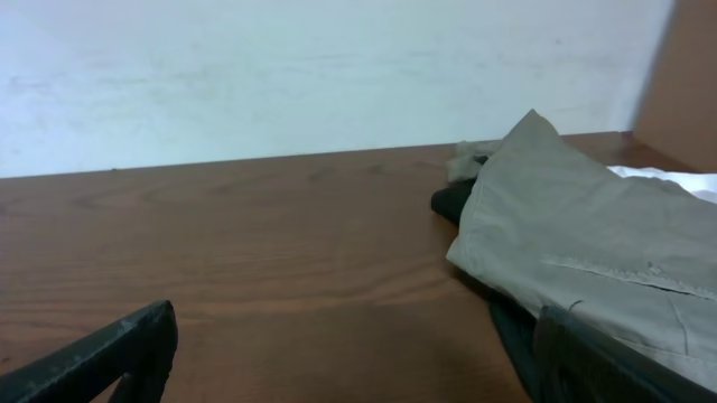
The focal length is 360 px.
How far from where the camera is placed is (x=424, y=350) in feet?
0.918

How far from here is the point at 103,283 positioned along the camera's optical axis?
1.180 ft

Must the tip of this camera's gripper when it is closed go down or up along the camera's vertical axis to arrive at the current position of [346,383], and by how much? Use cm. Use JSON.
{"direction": "down", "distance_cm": 9.7}

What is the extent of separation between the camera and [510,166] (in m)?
0.361

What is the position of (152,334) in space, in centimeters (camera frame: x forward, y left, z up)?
(8.5, 4.8, -3.2)

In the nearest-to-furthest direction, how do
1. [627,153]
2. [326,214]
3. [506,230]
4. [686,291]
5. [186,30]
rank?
1. [686,291]
2. [506,230]
3. [326,214]
4. [186,30]
5. [627,153]

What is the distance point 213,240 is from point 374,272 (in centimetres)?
19.3

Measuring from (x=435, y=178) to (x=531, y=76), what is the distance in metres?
0.246

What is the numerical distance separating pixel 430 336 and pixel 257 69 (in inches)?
17.43

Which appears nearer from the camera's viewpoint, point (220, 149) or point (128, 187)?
point (128, 187)

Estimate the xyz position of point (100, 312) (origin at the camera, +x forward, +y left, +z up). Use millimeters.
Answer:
(328, 232, -103)

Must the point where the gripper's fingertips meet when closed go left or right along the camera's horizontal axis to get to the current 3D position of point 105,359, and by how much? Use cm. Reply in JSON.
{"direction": "left", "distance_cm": 4.8}

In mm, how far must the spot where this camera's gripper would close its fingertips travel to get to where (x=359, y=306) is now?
234

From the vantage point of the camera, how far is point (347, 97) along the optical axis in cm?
57.1

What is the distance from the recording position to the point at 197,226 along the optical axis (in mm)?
441

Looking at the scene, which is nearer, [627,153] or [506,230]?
[506,230]

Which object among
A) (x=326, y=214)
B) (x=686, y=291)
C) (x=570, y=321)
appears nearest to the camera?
(x=570, y=321)

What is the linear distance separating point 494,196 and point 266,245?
24.2 centimetres

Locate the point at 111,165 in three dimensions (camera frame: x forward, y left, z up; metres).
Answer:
(0.589, 0.398, 0.057)

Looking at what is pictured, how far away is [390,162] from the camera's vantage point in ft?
1.866

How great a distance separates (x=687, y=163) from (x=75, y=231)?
838 millimetres

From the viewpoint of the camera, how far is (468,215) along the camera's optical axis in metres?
0.301

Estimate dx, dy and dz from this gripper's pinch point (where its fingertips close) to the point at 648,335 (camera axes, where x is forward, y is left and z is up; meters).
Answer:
(0.084, -0.145, -0.032)

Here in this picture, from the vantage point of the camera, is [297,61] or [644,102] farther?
[644,102]

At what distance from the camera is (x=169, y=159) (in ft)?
1.947

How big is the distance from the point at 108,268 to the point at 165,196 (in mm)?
149

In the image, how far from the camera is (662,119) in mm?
569
